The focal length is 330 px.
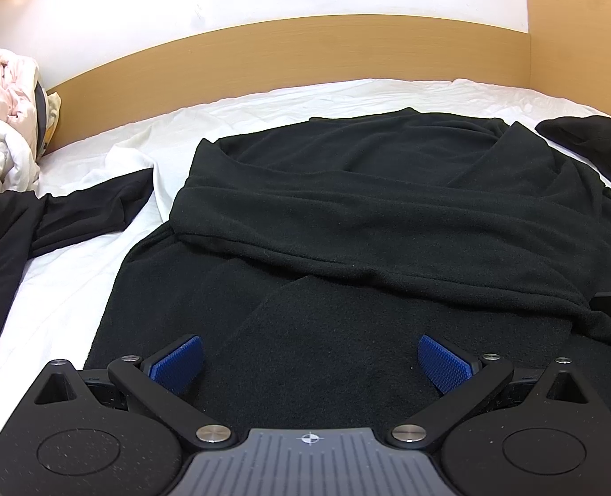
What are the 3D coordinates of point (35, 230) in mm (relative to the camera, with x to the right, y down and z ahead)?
(-320, -22, 298)

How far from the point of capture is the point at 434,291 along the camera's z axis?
0.156m

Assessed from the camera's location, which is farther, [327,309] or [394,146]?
[394,146]

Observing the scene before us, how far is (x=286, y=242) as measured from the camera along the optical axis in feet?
0.669

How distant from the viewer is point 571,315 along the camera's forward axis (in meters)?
0.124

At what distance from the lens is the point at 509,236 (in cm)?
17.7

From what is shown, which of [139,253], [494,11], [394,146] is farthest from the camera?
[494,11]

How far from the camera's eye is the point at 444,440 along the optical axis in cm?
5.5

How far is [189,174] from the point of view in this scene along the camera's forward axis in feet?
1.003

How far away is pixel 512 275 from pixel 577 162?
22.5 centimetres

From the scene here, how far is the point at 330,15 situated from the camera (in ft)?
2.498

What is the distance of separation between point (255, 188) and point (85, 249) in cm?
17.6

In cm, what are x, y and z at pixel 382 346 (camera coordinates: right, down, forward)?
(3.4, 4.4, 14.1)

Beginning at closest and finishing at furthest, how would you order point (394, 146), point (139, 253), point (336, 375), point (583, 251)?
point (336, 375)
point (583, 251)
point (139, 253)
point (394, 146)

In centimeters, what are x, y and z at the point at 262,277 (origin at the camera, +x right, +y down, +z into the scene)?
(-2.5, 1.7, 19.0)

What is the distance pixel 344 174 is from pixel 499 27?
3.306 feet

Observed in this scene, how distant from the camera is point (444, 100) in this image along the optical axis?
61.9 cm

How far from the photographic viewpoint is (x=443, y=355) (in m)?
0.102

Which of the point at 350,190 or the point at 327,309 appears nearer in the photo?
the point at 327,309

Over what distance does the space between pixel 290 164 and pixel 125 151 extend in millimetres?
330

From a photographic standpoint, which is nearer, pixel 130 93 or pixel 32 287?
pixel 32 287

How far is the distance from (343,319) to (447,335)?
0.165 ft

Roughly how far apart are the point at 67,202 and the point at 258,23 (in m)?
0.728
